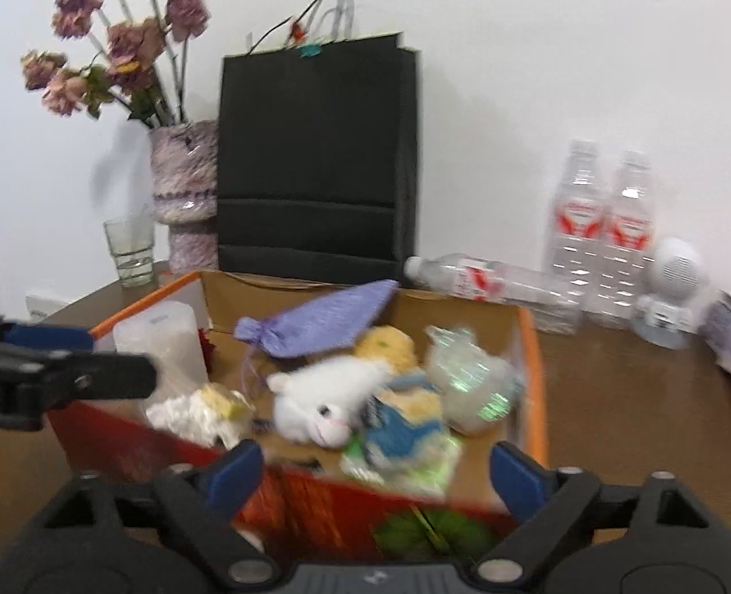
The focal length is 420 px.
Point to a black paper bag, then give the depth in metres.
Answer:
[314,163], 0.490 metres

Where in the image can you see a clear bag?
[467, 379]

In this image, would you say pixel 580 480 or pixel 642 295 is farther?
pixel 642 295

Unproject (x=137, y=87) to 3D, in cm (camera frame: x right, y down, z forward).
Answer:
(-30.4, -29.1, 46.0)

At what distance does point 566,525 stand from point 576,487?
0.017 meters

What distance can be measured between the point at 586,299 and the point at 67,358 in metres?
0.540

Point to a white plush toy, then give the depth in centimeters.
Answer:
(324, 397), 27.8 centimeters

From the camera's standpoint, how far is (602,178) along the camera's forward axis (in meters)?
0.459

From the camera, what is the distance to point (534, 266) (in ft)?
1.815

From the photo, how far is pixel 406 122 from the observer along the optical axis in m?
0.461

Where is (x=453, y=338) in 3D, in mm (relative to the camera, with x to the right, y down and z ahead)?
(59, 27, 280)

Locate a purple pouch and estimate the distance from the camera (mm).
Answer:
[331,318], 349 mm

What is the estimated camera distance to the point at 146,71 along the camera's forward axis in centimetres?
44.8

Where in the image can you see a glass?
(129, 254)

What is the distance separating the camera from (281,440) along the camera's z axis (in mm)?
287

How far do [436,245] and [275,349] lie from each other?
1.064ft

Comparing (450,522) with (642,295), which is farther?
(642,295)

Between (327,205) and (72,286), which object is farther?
(72,286)

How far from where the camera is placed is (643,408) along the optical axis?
324 millimetres

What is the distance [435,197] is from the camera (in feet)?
1.870

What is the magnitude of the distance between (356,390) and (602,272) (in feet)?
1.213

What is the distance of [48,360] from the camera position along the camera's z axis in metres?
0.131
